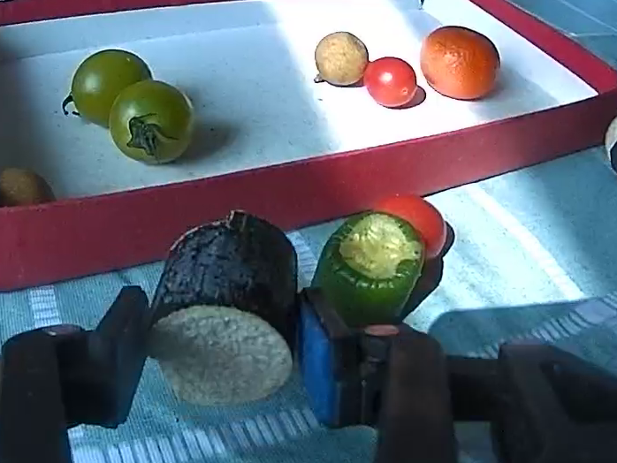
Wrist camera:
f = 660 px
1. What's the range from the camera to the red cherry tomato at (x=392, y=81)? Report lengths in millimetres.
316
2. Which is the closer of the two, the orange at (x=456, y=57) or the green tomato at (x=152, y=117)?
green tomato
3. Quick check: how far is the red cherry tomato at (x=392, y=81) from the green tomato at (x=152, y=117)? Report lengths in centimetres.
12.9
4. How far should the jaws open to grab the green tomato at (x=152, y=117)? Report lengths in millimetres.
33
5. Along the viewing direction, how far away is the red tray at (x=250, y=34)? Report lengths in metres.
0.387
